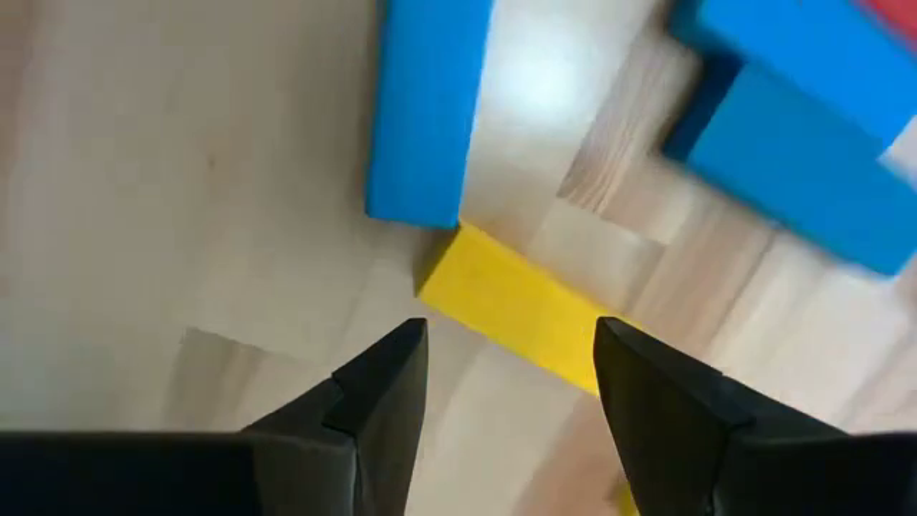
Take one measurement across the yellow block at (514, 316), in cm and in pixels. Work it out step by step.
Actual span ≈ 2.5 cm
Opposite edges: (500, 344), (540, 269)
Span in pixels = √((540 − 500)² + (344 − 269)²) = 85 px
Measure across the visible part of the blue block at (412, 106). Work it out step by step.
Actual span ≈ 2.4 cm
Opposite edges: (375, 100), (475, 116)
Span in pixels = √((475 − 375)² + (116 − 100)²) = 101 px
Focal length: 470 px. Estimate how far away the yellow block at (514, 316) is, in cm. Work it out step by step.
Distance = focal length × actual span ÷ span in pixels = 470 × 2.5 ÷ 85 = 13.8 cm
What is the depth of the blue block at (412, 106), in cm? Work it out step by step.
Distance = focal length × actual span ÷ span in pixels = 470 × 2.4 ÷ 101 = 11.2 cm
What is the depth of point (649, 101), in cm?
13.5
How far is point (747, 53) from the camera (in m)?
0.119
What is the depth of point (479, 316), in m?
0.135
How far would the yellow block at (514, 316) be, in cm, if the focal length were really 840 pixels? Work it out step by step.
Distance = focal length × actual span ÷ span in pixels = 840 × 2.5 ÷ 85 = 24.7 cm
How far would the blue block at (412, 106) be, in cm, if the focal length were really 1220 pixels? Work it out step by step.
Distance = focal length × actual span ÷ span in pixels = 1220 × 2.4 ÷ 101 = 29.0 cm
